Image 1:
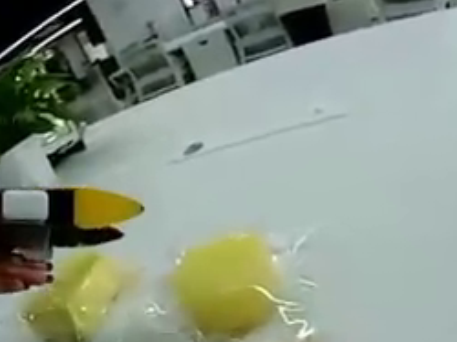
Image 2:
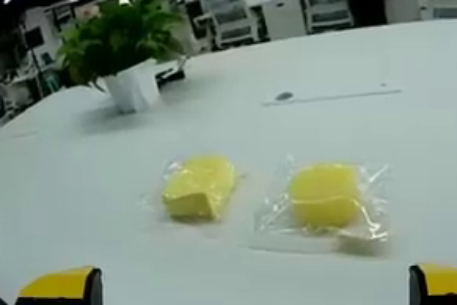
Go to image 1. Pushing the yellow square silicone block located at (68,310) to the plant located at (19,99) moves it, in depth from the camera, farther
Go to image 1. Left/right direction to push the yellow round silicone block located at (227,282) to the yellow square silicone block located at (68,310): left.
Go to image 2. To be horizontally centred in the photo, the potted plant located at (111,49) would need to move right.
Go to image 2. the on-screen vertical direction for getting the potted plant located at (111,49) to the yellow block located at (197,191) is down
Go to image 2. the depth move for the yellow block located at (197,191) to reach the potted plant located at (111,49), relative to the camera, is farther
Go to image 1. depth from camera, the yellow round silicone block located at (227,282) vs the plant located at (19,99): closer
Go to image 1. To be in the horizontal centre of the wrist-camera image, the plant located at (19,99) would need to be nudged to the right.
